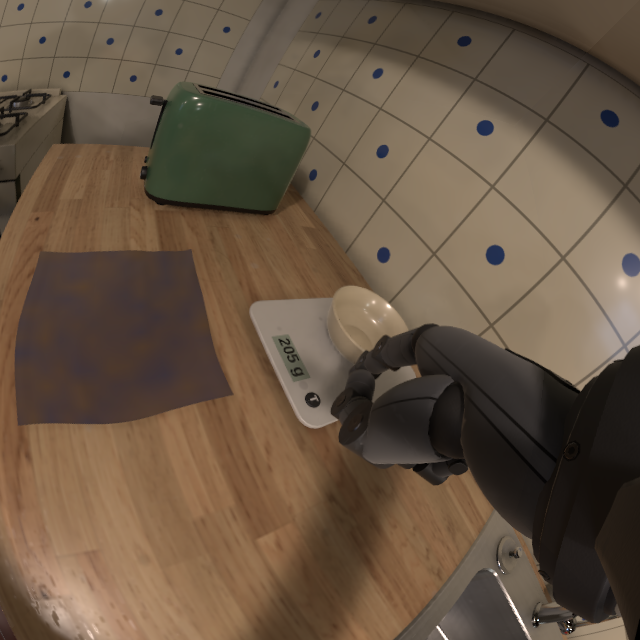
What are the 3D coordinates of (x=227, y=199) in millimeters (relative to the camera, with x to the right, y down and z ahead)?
(-158, -206, 447)

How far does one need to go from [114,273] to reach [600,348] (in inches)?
24.59

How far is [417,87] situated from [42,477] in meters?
0.753

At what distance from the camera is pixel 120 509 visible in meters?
0.151

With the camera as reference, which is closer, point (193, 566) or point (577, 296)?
point (193, 566)

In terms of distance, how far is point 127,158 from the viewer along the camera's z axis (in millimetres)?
437

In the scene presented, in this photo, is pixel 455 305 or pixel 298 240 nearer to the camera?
pixel 455 305

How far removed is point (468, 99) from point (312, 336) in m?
0.472

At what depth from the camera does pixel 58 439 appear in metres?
0.153

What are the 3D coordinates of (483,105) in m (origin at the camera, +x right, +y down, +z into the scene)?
(0.267, -0.350, 0.324)

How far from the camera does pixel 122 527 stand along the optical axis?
143 millimetres

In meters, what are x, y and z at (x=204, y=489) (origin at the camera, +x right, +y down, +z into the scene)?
(-0.097, 0.143, 0.200)

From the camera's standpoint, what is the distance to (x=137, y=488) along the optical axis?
17.0 centimetres

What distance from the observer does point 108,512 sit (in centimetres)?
14.4

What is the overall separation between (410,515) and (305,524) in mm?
136

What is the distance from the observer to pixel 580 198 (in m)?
0.251

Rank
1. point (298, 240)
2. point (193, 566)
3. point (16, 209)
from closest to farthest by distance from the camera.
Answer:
point (193, 566) < point (16, 209) < point (298, 240)

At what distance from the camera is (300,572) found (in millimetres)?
184

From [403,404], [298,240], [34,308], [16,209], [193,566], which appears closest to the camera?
[403,404]

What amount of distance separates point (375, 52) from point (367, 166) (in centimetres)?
31.3

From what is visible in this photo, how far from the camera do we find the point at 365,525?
24.3cm

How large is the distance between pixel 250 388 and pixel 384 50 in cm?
72.4

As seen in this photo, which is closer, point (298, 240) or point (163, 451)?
point (163, 451)
